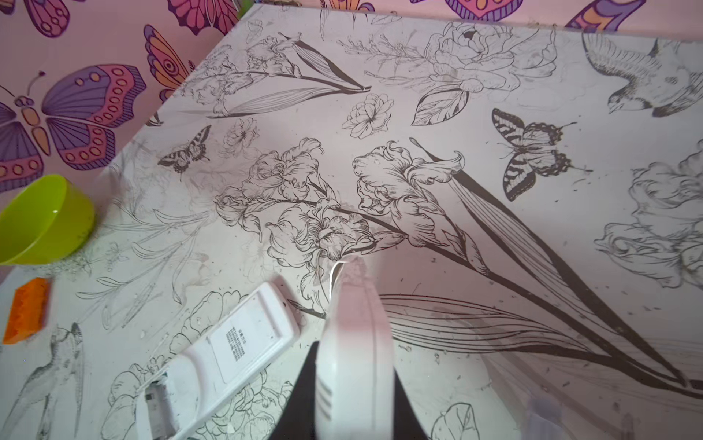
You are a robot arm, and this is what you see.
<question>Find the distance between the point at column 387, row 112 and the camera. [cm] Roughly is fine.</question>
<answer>29 centimeters</answer>
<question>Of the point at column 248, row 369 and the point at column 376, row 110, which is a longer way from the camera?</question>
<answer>the point at column 376, row 110</answer>
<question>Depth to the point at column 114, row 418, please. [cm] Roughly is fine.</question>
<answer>22 centimeters</answer>
